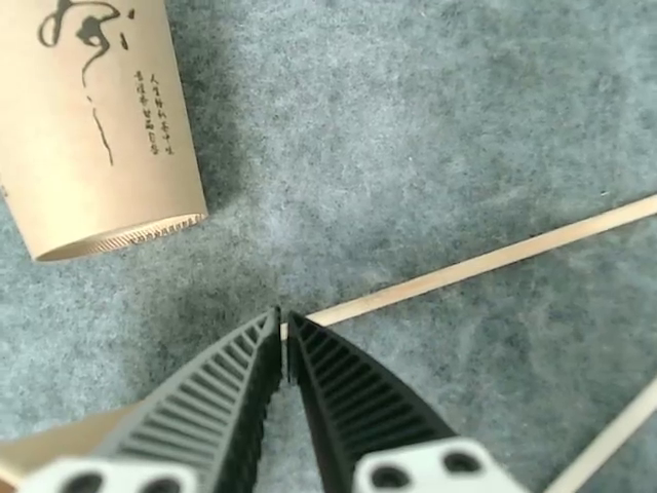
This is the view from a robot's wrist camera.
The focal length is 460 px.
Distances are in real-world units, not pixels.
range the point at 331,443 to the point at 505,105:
11.7 centimetres
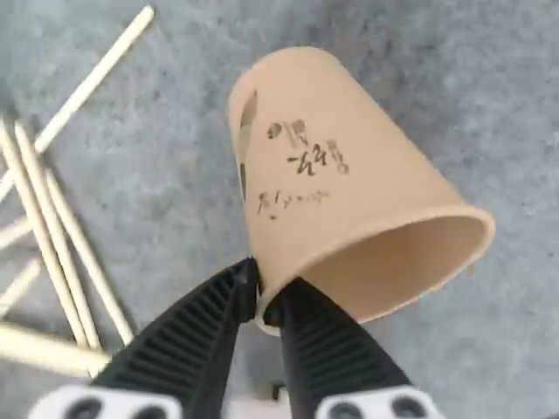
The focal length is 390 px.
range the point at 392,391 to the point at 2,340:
24.4 centimetres
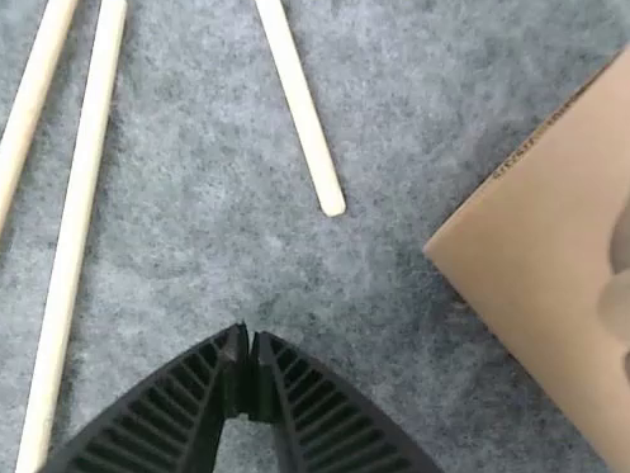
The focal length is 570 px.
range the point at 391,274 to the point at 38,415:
8.6 centimetres
